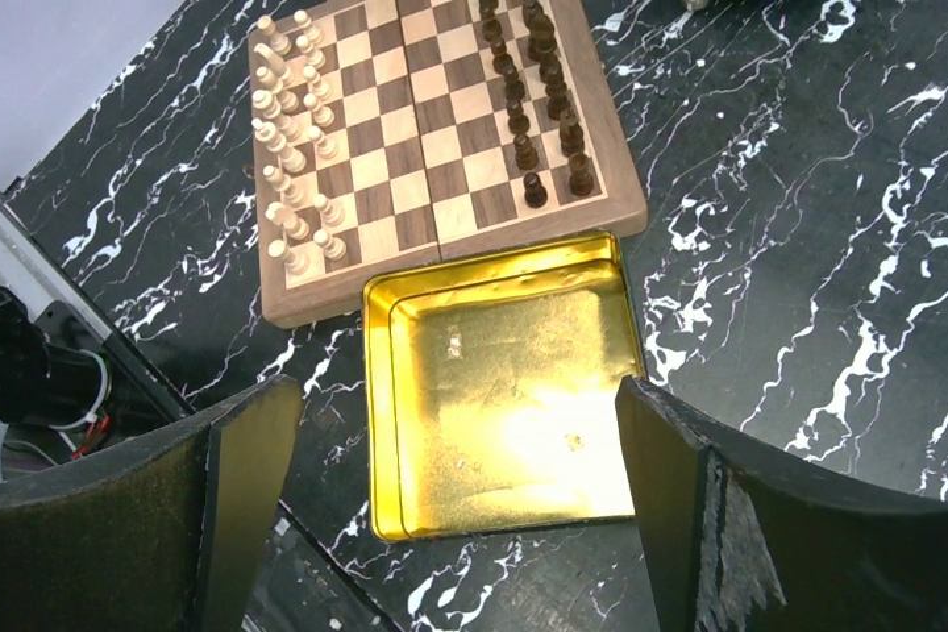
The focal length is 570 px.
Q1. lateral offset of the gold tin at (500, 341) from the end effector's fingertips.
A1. Right 2.2 cm.

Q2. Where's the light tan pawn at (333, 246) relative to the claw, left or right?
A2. Left.

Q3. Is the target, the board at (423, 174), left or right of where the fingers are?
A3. Left.

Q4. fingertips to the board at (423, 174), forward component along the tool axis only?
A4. Approx. 27.6 cm.

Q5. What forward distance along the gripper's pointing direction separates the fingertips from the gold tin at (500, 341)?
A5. Approx. 16.2 cm.

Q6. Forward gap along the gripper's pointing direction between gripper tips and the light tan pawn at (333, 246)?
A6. Approx. 22.4 cm.

